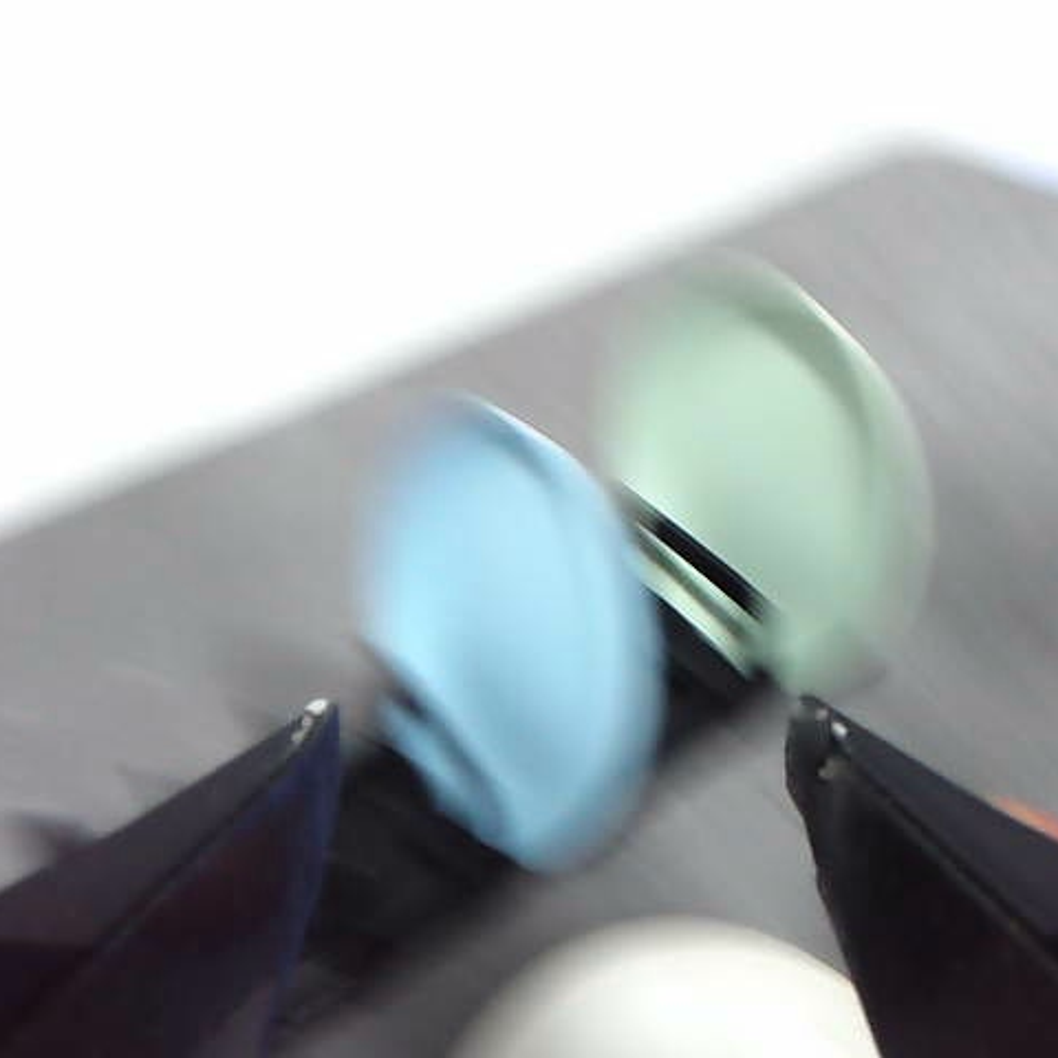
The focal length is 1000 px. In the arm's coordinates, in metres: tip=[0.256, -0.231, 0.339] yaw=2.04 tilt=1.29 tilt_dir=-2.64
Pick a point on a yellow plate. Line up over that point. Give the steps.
Yellow plate: pixel (673, 995)
Going straight down, the gripper lands: below the picture
Offset right in the picture: about 0.009 m
Offset up in the picture: about 0.135 m
Picture right, in the arm's axes = (cos(yaw), sin(yaw)) = (cos(2.04), sin(2.04)) = (-0.452, 0.892)
Picture up, in the arm's axes = (-sin(yaw), cos(yaw)) = (-0.892, -0.452)
Move = offset right * picture right + offset up * picture up = 0.009 * (-0.452, 0.892) + 0.135 * (-0.892, -0.452) = (-0.124, -0.053) m
New position = tip + move = (0.256, -0.231) + (-0.124, -0.053) = (0.132, -0.284) m
Length of the move = sqrt((-0.124)^2 + (-0.053)^2) = 0.135 m
Lined up before moving (within 0.02 m)? 0.135 >= 0.02, so no
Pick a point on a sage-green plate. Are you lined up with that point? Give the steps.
Sage-green plate: pixel (772, 472)
Going straight down, the gripper lands: below the picture
Offset right in the picture: about 0.087 m
Offset up in the picture: about 0.367 m
Picture right, in the arm's axes = (cos(yaw), sin(yaw)) = (cos(2.04), sin(2.04)) = (-0.452, 0.892)
Picture up, in the arm's axes = (-sin(yaw), cos(yaw)) = (-0.892, -0.452)
Move = offset right * picture right + offset up * picture up = 0.087 * (-0.452, 0.892) + 0.367 * (-0.892, -0.452) = (-0.367, -0.088) m
New position = tip + move = (0.256, -0.231) + (-0.367, -0.088) = (-0.111, -0.319) m
Length of the move = sqrt((-0.367)^2 + (-0.088)^2) = 0.377 m
Lined up (within 0.02 m)? 0.377 >= 0.02, so no
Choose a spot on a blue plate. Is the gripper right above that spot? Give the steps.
Blue plate: pixel (510, 629)
Going straight down, the gripper lands: below the picture
Offset right in the picture: about -0.058 m
Offset up in the picture: about 0.288 m
Picture right, in the arm's axes = (cos(yaw), sin(yaw)) = (cos(2.04), sin(2.04)) = (-0.452, 0.892)
Picture up, in the arm's axes = (-sin(yaw), cos(yaw)) = (-0.892, -0.452)
Move = offset right * picture right + offset up * picture up = -0.058 * (-0.452, 0.892) + 0.288 * (-0.892, -0.452) = (-0.231, -0.182) m
New position = tip + move = (0.256, -0.231) + (-0.231, -0.182) = (0.025, -0.413) m
Length of the move = sqrt((-0.231)^2 + (-0.182)^2) = 0.294 m
Lined up (within 0.02 m)? 0.294 >= 0.02, so no
